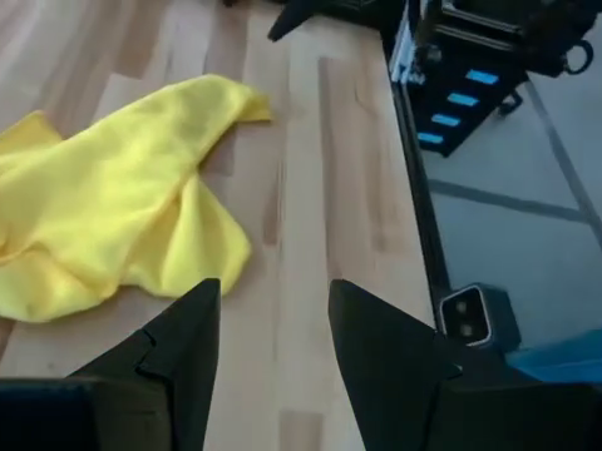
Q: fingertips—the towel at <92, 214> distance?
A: 225 millimetres.
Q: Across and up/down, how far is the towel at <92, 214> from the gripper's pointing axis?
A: 122 millimetres left, then 36 millimetres down.
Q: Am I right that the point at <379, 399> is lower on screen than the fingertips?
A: Yes.
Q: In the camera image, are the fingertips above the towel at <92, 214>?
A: No.
